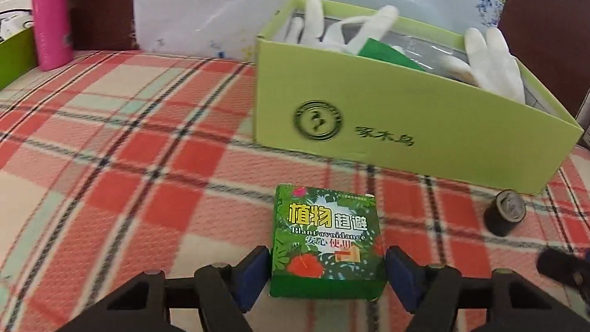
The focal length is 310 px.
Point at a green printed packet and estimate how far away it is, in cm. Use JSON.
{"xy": [326, 243], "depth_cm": 14.4}
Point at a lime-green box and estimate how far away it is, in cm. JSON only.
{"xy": [322, 102], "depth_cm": 20.7}
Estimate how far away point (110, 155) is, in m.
0.199
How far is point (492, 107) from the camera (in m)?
0.197
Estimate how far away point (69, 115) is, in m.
0.221
